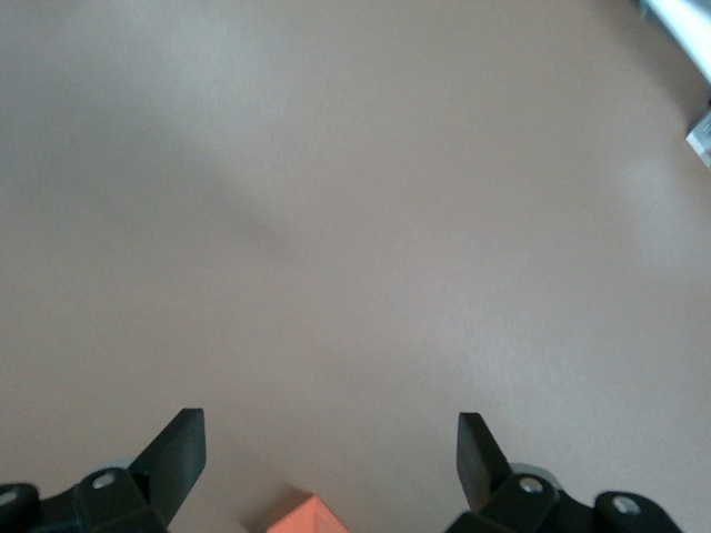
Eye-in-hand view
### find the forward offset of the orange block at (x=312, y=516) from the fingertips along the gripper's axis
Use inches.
8.7 inches.

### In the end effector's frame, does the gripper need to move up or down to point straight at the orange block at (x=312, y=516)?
Down.

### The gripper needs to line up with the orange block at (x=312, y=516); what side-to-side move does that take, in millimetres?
Left: 34 millimetres.

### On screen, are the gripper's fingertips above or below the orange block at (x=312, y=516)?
Above.

